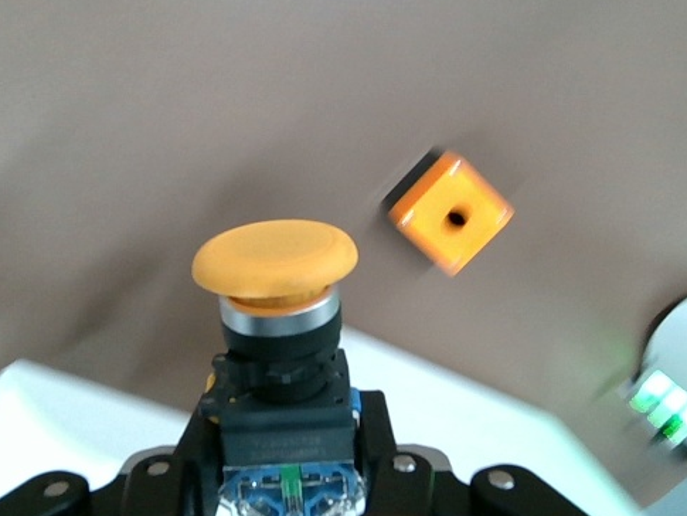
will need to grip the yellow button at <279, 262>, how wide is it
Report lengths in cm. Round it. 4
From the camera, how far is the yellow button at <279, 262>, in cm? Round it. 13
